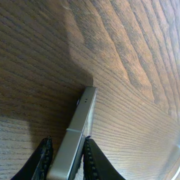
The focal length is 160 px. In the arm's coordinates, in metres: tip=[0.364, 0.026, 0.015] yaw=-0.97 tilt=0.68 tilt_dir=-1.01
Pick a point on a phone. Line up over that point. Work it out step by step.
Phone: at (79, 112)
Where the gripper would land: (72, 147)
Gap right in the image ≈ 0.012 m
Gap up in the image ≈ 0.016 m
Image right, in the arm's axes = (cos(yaw), sin(yaw)) = (cos(-0.97), sin(-0.97)) = (0.565, -0.825)
Image up, in the arm's axes = (-sin(yaw), cos(yaw)) = (0.825, 0.565)
Move = gap right × image right + gap up × image up = 0.012 × (0.565, -0.825) + 0.016 × (0.825, 0.565) = (0.020, -0.001) m
New position = tip + move = (0.364, 0.026) + (0.020, -0.001) = (0.384, 0.025) m
Length of the move = √(0.020² + (-0.001)²) = 0.02002 m
Lined up before moving (within 0.02 m)? 0.02002 ≥ 0.02, so no
